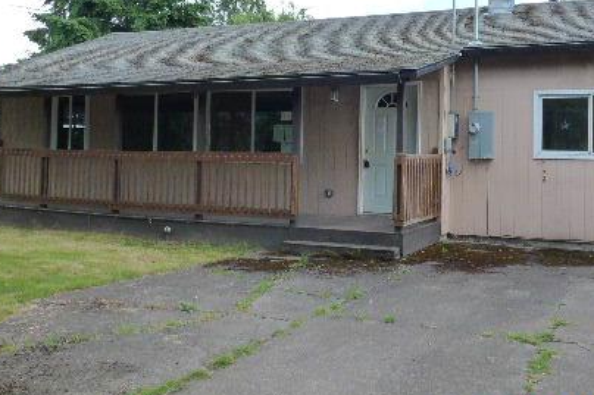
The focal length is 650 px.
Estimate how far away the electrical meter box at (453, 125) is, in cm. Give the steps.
Edges: (454, 111), (452, 139)
Actual span ≈ 44.3 cm
Span in the image = √((454 − 452)² + (139 − 111)²) = 28 px
Depth = focal length × actual span / span in the image = 650 × 44.3 / 28 = 1028.4 cm
